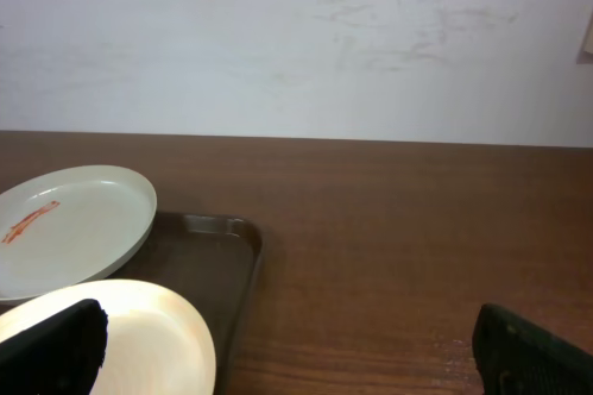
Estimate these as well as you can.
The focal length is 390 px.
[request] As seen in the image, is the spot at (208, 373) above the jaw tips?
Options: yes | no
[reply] no
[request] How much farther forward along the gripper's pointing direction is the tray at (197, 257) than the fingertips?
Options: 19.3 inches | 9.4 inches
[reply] 9.4 inches
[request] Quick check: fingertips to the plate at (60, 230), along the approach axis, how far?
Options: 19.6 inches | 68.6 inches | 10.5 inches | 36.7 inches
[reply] 10.5 inches
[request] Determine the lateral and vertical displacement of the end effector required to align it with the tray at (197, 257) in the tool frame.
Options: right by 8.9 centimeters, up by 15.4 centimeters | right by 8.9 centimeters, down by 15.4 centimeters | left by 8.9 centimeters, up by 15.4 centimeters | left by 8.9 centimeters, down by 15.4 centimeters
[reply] left by 8.9 centimeters, down by 15.4 centimeters
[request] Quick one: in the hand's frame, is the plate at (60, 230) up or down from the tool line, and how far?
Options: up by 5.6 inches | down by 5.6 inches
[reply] down by 5.6 inches
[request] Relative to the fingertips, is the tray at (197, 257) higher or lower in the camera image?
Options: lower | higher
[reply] higher
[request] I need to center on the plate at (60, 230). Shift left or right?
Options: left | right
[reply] left
